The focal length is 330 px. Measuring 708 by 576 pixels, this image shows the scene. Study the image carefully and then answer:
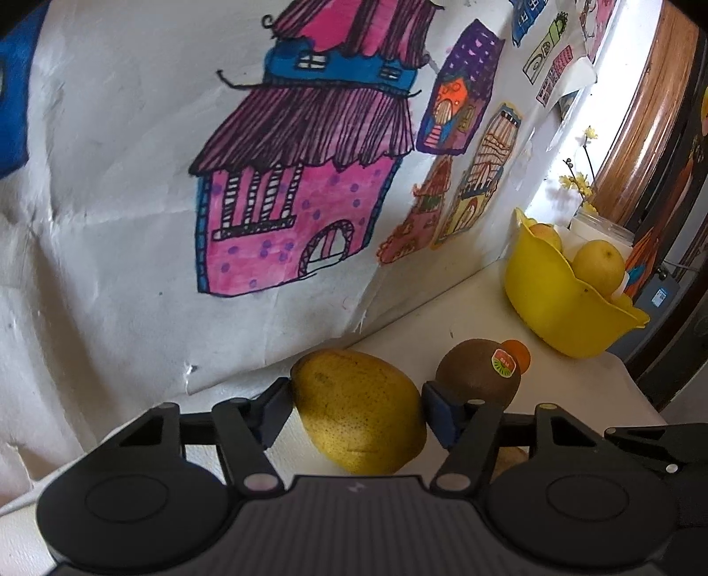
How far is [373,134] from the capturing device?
0.096 m

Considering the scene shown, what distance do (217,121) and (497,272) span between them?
0.439m

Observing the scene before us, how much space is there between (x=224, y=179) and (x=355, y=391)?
0.093 metres

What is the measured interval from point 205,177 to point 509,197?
324 millimetres

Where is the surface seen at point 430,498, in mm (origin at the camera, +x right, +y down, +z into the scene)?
(14, 36, 53)

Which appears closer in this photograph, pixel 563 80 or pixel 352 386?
pixel 352 386

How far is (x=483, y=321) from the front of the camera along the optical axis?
0.318 metres

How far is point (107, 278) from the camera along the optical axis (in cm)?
6.1

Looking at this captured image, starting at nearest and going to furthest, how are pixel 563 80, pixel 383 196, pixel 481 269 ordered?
pixel 383 196 → pixel 563 80 → pixel 481 269

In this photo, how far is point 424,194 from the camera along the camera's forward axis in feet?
0.453

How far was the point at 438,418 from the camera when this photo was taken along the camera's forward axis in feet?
0.396

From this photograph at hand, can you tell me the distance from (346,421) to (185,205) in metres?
0.098

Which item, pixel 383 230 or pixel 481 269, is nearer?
pixel 383 230

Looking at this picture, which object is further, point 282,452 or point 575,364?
point 575,364

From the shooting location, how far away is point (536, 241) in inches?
11.82

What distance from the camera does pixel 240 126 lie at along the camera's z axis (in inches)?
2.55

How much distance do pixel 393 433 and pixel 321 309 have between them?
0.060 m

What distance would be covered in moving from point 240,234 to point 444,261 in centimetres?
18.9

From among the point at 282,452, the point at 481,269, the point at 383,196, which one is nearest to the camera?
the point at 383,196

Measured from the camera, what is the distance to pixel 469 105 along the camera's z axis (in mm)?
119

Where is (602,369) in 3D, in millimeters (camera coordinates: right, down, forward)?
(337, 85, 356)

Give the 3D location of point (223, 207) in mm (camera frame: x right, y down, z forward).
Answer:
(-35, -26, 78)

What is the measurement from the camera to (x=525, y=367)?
0.845 ft
